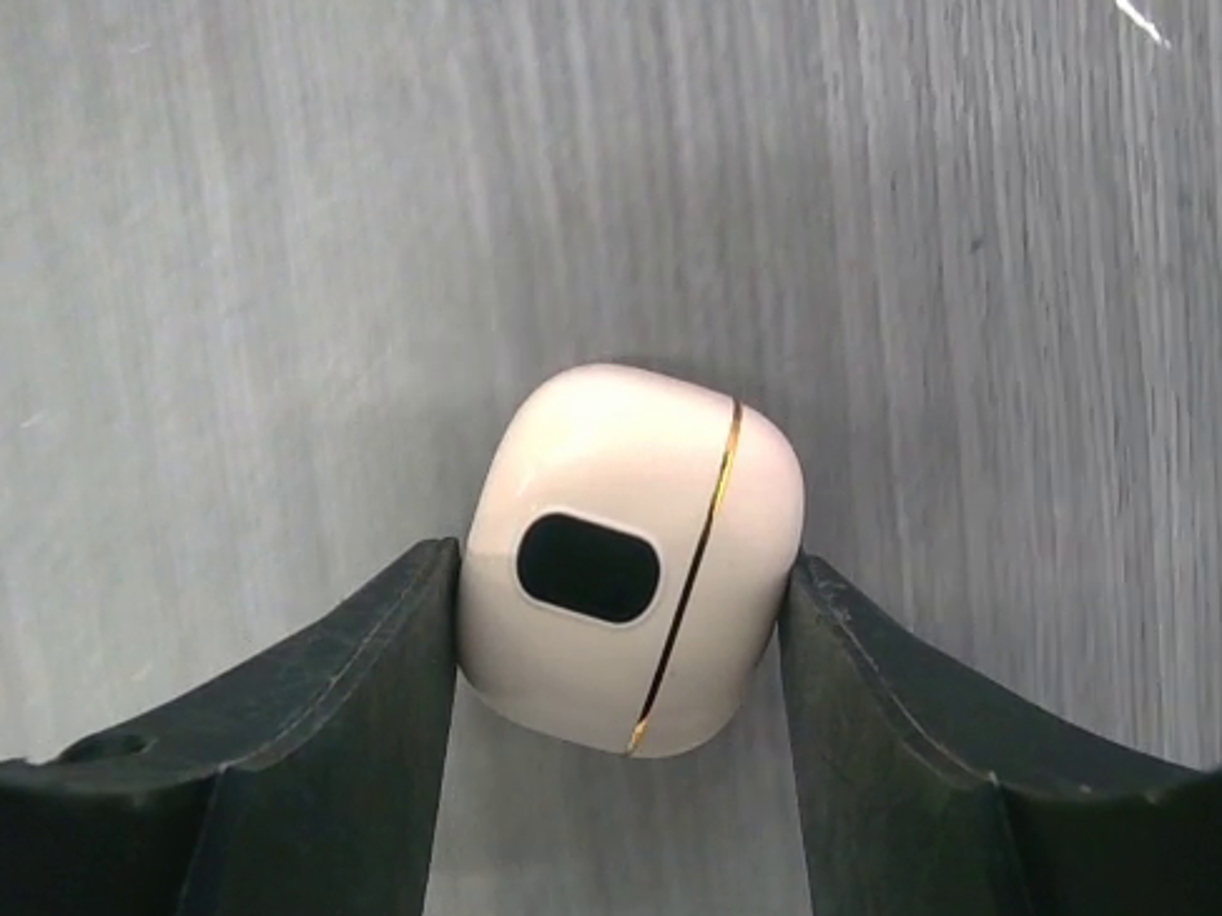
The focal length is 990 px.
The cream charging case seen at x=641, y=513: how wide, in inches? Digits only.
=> 1.7
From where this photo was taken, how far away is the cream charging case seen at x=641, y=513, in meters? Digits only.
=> 0.127
